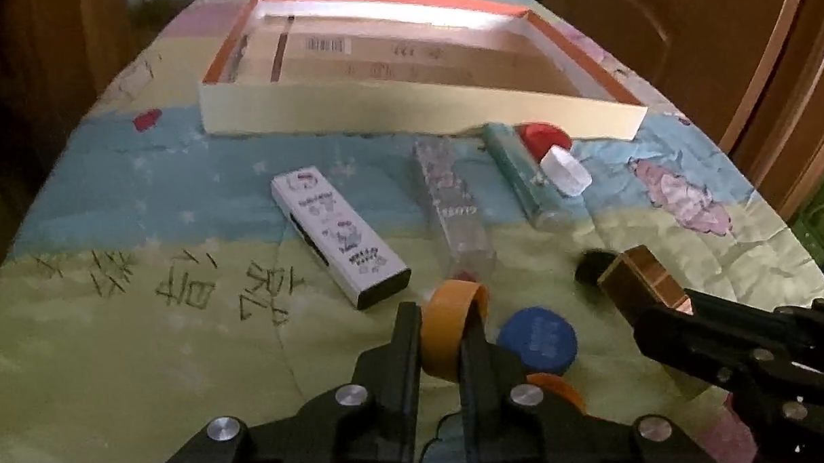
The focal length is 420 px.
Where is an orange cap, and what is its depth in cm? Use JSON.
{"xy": [449, 323], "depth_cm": 10.6}
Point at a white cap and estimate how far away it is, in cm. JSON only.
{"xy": [565, 170], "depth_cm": 22.3}
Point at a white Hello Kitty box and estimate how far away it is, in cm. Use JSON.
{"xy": [341, 238], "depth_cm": 16.4}
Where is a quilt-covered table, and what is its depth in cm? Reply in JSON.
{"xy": [174, 343], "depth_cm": 12.1}
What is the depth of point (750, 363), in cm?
8.8
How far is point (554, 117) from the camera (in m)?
0.263
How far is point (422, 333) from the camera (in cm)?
10.7
